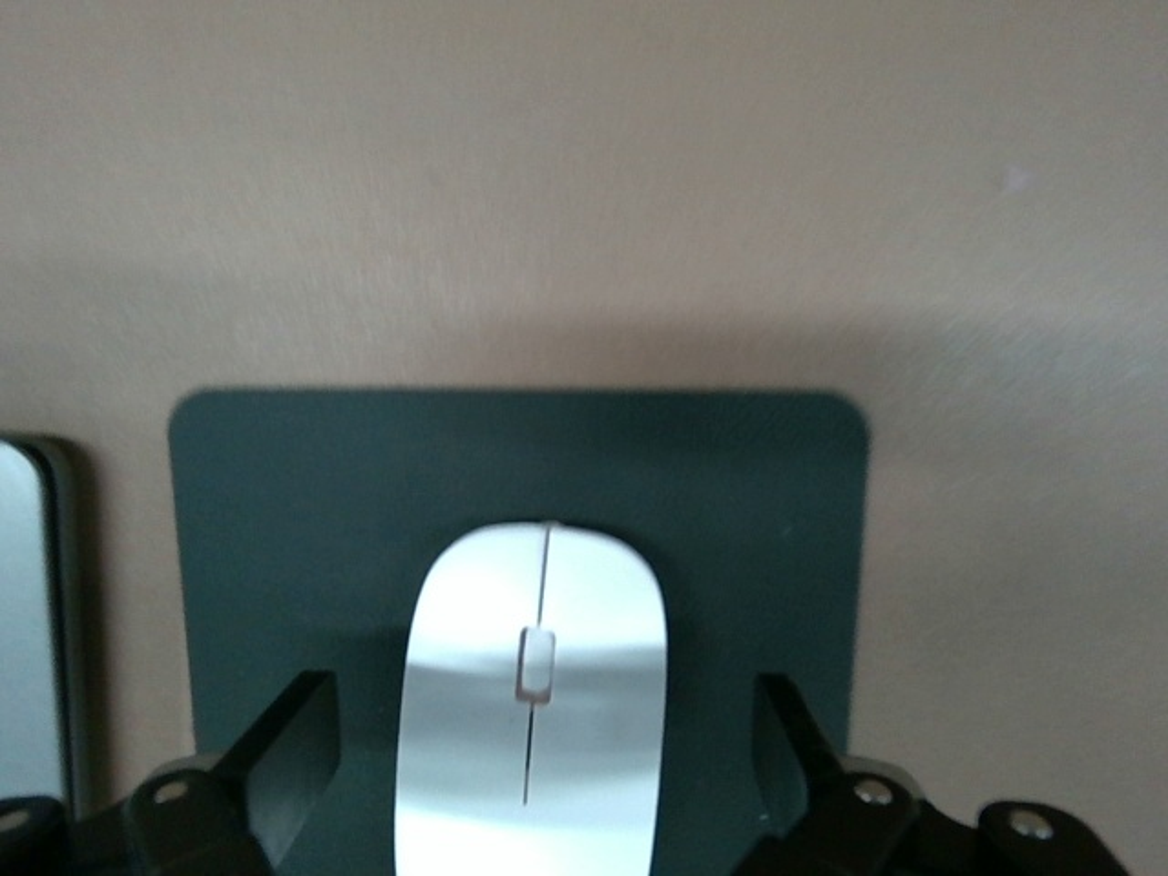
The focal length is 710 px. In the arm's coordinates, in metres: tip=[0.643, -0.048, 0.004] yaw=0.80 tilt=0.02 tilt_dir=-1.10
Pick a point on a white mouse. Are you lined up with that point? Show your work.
White mouse: pixel (528, 703)
Going straight down, the gripper lands at: (545, 713)
Offset right in the picture ≈ -0.004 m
Offset up in the picture ≈ 0.006 m
Picture right, in the arm's axes = (cos(yaw), sin(yaw)) = (cos(0.80), sin(0.80)) = (0.697, 0.717)
Picture up, in the arm's axes = (-sin(yaw), cos(yaw)) = (-0.717, 0.697)
Move = offset right * picture right + offset up * picture up = -0.004 * (0.697, 0.717) + 0.006 * (-0.717, 0.697) = (-0.007, 0.001) m
Target = tip + move = (0.643, -0.048) + (-0.007, 0.001) = (0.636, -0.047) m
Distance to move = sqrt((-0.007)^2 + 0.001^2) = 0.007 m
Lined up (within 0.02 m)? 0.007 < 0.02, so yes
